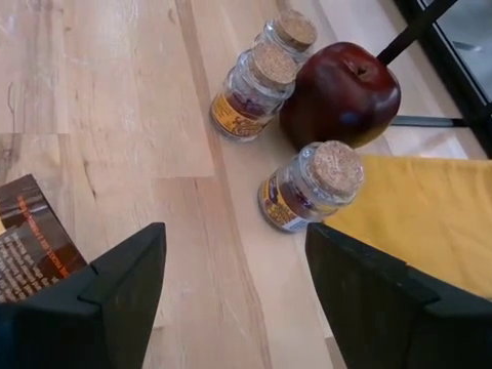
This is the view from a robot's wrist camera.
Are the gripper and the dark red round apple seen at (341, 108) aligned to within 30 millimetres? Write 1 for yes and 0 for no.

0

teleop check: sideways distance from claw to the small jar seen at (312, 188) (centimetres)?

4 centimetres to the right.

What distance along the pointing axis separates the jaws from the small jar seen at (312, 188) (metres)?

0.07 metres.

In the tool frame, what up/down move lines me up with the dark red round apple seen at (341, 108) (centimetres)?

3 centimetres up.

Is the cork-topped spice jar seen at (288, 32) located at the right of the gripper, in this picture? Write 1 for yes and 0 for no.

1

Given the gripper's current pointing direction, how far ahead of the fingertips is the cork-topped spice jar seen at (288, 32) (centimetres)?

14 centimetres.

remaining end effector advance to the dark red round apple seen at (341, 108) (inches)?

4 inches.

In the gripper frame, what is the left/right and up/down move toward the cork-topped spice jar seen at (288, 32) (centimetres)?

4 centimetres to the right, then 7 centimetres up.

